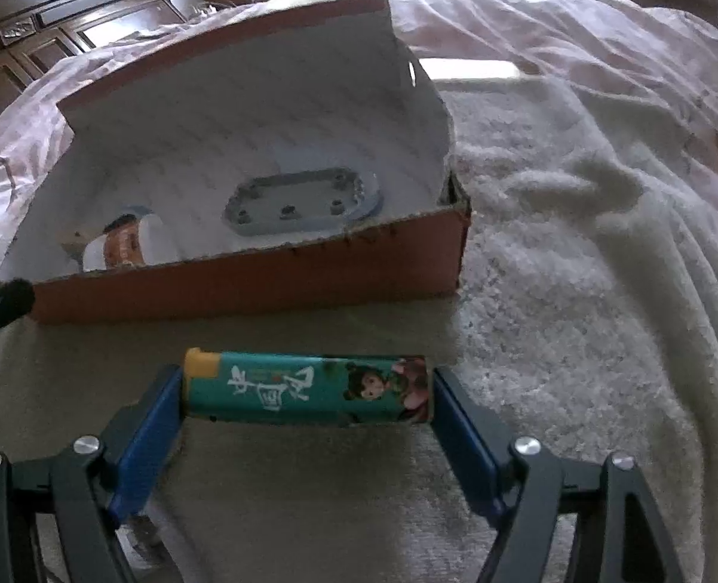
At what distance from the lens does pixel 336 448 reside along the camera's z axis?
0.132 m

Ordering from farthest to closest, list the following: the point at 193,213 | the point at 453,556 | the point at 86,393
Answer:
the point at 193,213 > the point at 86,393 > the point at 453,556

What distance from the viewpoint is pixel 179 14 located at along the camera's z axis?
4.253 feet

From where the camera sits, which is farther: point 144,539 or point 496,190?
point 496,190

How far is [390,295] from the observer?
158 millimetres

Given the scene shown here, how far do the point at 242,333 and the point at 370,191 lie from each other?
9.5 centimetres

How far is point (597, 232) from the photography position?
164mm

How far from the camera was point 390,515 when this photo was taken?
0.116 meters

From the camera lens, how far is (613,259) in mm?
154

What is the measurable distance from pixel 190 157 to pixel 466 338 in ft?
0.776

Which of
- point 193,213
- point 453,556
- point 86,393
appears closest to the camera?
point 453,556

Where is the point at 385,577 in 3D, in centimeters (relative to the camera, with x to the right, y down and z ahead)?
(1.4, 10.3, 10.2)

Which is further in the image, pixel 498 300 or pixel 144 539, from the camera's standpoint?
pixel 498 300

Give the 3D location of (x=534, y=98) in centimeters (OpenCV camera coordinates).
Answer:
(14.3, -14.5, 23.4)

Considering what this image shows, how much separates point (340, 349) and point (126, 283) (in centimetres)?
9.9

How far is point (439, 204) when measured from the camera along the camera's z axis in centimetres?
12.4

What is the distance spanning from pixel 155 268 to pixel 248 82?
0.548 feet

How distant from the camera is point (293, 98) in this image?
0.236 metres

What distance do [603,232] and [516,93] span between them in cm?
14.7

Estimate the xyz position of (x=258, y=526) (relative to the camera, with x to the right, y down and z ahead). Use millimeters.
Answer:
(-35, 92, 117)

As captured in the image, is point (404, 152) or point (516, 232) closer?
point (516, 232)

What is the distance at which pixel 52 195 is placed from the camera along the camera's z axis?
0.202 m

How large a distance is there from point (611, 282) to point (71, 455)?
0.699 ft
